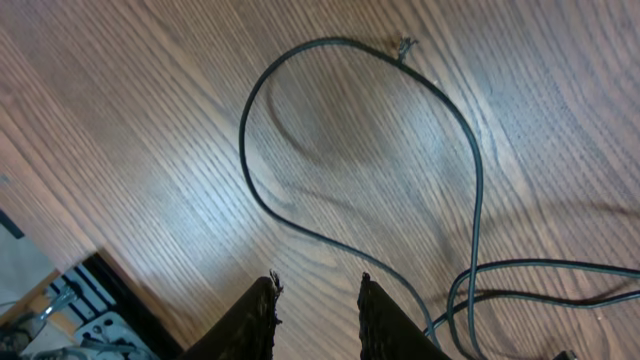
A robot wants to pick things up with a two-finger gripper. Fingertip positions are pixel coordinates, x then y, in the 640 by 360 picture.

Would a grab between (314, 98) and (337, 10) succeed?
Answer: No

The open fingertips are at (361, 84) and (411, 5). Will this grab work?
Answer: Yes

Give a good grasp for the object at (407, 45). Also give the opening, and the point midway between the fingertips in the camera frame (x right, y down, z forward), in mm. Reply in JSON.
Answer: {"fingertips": [[372, 78], [377, 25]], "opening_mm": 33, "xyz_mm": [36, -84, 214]}

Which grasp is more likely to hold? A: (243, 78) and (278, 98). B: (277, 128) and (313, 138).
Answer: A

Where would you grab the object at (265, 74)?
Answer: [[244, 79], [278, 96]]

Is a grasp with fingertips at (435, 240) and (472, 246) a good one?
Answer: No

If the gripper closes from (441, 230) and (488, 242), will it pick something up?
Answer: No

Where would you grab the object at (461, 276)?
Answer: [[428, 289], [463, 293]]

